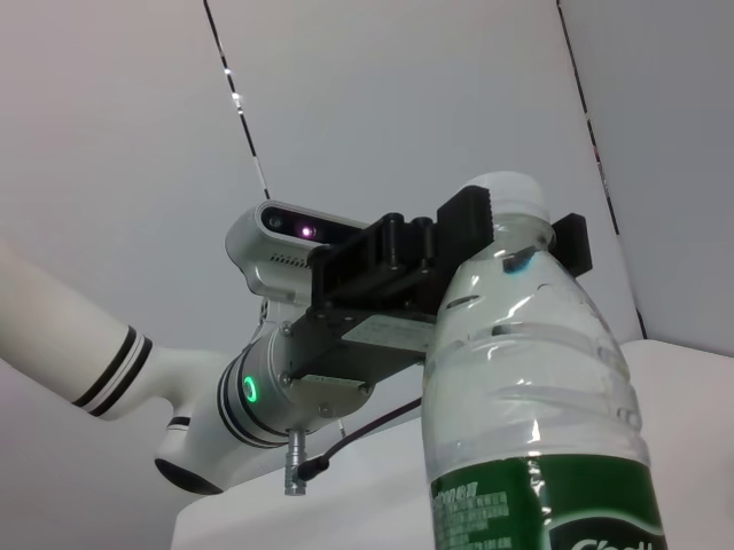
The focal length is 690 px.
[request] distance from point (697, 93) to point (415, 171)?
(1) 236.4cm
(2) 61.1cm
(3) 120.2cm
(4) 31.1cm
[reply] (4)
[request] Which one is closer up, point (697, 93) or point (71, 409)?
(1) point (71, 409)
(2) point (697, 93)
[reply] (2)
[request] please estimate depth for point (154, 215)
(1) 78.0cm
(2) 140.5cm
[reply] (1)
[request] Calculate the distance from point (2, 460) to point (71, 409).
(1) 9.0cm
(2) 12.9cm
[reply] (1)
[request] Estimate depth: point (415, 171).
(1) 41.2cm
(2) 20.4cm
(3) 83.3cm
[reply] (3)
